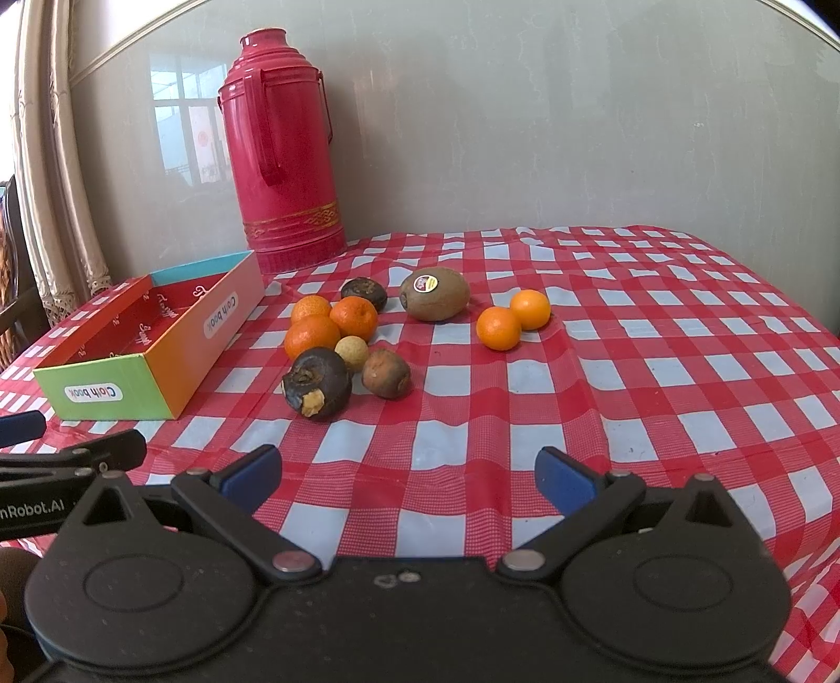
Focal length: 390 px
To set a sponge in the same half of the image as the part of the box at pixel (167, 335), should the robot put it in the right or left half?
=> left
If this photo were flipped horizontally, which side would the box at pixel (167, 335) be on, left or right?
=> right
